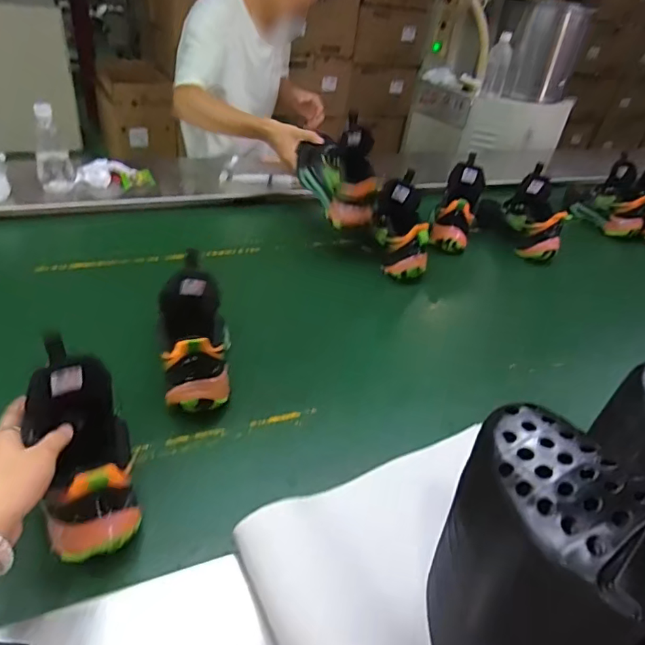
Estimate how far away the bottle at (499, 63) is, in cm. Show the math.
Opposite edges: (506, 30), (491, 96)
Physical size ≈ 21.4 cm
Apparent size = √((506 - 491)² + (96 - 30)²) = 68 px
Focal length ≈ 510 px
Depth = focal length · physical size / apparent size = 510 · 21.4 / 68 = 160.5 cm
